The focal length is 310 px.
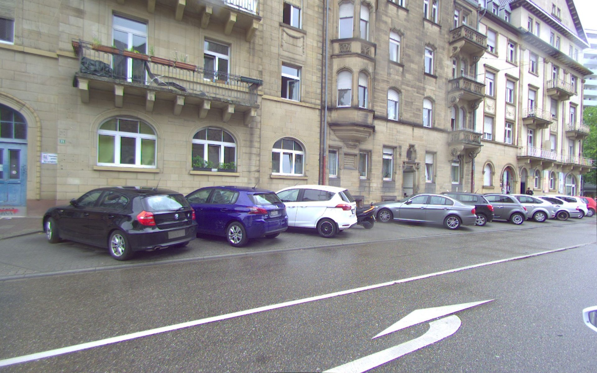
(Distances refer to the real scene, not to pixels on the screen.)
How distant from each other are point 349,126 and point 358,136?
1.01 m

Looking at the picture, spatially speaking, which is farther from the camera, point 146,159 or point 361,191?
point 361,191

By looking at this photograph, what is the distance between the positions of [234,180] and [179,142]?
275cm

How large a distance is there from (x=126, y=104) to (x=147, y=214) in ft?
23.6

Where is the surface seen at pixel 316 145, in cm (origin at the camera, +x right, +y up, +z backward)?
(82, 222, -1651)

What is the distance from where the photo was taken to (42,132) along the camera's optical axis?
1051cm

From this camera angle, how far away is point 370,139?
737 inches

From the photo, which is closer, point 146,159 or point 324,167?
point 146,159

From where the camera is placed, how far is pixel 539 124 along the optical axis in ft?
99.0

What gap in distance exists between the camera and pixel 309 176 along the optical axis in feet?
53.8

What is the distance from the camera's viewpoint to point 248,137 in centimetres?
1410

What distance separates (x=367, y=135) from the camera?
61.2ft

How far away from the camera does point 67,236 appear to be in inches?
280

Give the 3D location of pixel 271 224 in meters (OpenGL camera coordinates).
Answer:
(-0.76, -0.91, -8.06)

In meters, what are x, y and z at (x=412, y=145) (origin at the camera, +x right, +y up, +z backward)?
(7.61, 2.86, -20.86)

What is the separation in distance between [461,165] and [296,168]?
14819 millimetres

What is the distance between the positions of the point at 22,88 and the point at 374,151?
53.7 feet

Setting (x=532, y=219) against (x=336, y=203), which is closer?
(x=336, y=203)

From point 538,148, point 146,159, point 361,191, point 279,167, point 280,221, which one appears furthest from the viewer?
point 538,148

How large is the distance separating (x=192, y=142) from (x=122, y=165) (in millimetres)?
4780

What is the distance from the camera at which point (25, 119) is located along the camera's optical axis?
405 inches

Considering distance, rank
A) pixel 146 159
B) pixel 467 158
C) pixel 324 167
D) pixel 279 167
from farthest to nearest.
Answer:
pixel 467 158, pixel 324 167, pixel 279 167, pixel 146 159

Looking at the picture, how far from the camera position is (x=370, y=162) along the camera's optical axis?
18806 mm
